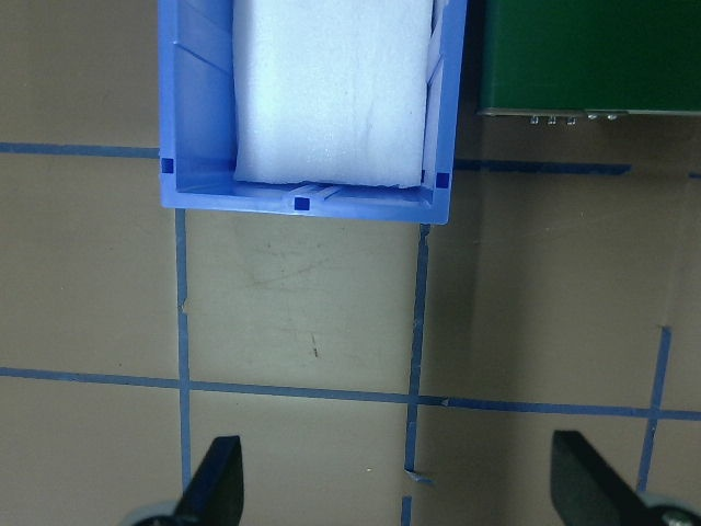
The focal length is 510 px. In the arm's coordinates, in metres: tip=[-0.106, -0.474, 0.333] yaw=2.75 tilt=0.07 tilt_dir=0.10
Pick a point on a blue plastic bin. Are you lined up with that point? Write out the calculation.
Blue plastic bin: pixel (195, 63)
Going straight down, the gripper lands at: (389, 273)
Gap right in the image ≈ -0.138 m
Gap up in the image ≈ 0.176 m
Image right, in the arm's axes = (cos(yaw), sin(yaw)) = (cos(2.75), sin(2.75)) = (-0.924, 0.382)
Image up, in the arm's axes = (-sin(yaw), cos(yaw)) = (-0.382, -0.924)
Move = gap right * image right + gap up * image up = -0.138 * (-0.924, 0.382) + 0.176 * (-0.382, -0.924) = (0.060, -0.215) m
New position = tip + move = (-0.106, -0.474) + (0.060, -0.215) = (-0.046, -0.689) m
Length of the move = sqrt(0.060^2 + (-0.215)^2) = 0.223 m
Lined up (within 0.02 m)? 0.223 >= 0.02, so no
